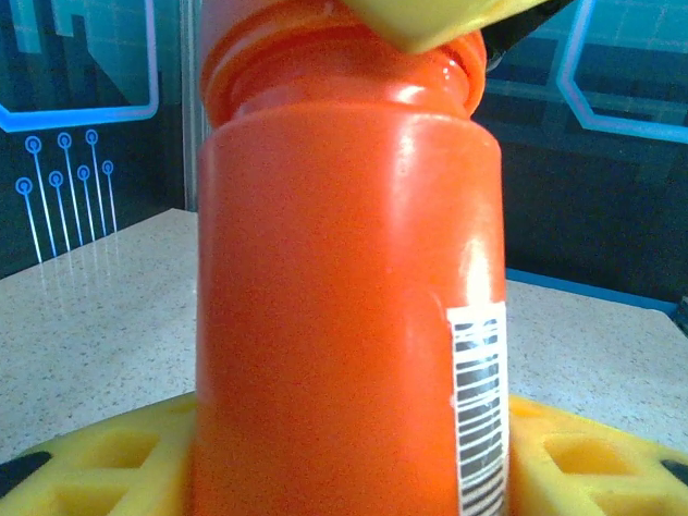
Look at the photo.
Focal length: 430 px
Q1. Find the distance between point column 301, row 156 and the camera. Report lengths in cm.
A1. Point column 301, row 156 appears at a camera distance of 5.3 centimeters.

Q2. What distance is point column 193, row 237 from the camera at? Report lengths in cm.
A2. In camera coordinates, point column 193, row 237 has a depth of 57.0 centimeters.

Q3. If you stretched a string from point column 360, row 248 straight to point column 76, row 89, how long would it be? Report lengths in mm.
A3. From point column 360, row 248 to point column 76, row 89 it is 538 millimeters.

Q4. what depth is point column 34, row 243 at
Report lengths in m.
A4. The z-distance from the camera to point column 34, row 243 is 0.450 meters.

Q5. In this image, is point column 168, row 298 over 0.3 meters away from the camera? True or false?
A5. True.

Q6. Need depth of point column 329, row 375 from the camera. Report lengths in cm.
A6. Relative to the camera, point column 329, row 375 sits at a depth of 5.1 centimeters.

